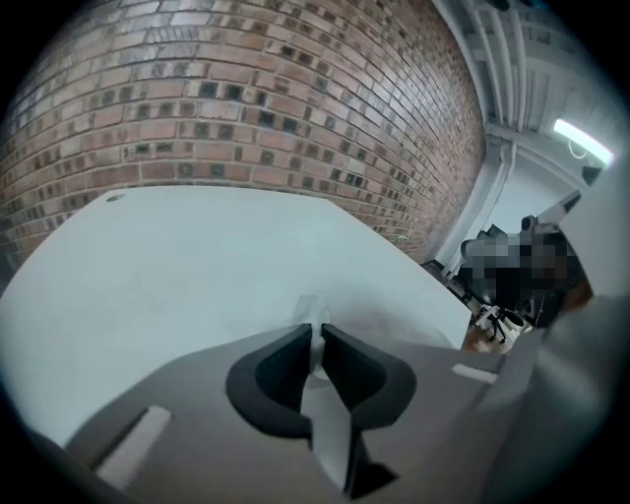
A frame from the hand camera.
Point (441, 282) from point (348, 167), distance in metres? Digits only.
2.439
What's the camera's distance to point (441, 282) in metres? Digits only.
1.906
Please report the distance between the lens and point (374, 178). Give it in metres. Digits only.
0.673
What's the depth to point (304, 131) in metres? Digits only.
0.419
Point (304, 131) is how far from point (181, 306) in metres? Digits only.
0.560
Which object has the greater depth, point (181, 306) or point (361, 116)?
point (361, 116)
